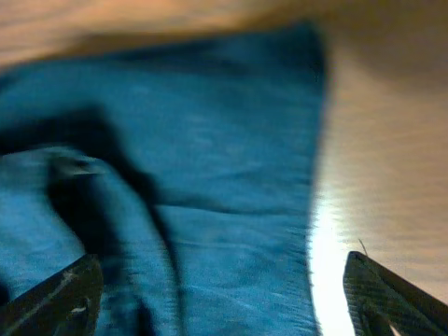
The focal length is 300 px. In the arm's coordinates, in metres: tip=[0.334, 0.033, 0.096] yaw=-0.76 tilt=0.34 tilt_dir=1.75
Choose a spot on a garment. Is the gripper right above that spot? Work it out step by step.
Garment: pixel (128, 157)
Going straight down, the gripper lands at: (266, 185)
Gap right in the picture ≈ -0.087 m
Gap up in the picture ≈ 0.017 m
Picture right, in the arm's axes = (cos(yaw), sin(yaw)) = (cos(-0.76), sin(-0.76)) = (0.725, -0.689)
Picture up, in the arm's axes = (-sin(yaw), cos(yaw)) = (0.689, 0.725)
Move = gap right · picture right + gap up · picture up = -0.087 · (0.725, -0.689) + 0.017 · (0.689, 0.725) = (-0.051, 0.072) m
New position = tip + move = (0.334, 0.033) + (-0.051, 0.072) = (0.283, 0.105) m
Length of the move = √((-0.051)² + 0.072²) = 0.088 m
Lined up (within 0.02 m)? 0.088 ≥ 0.02, so no
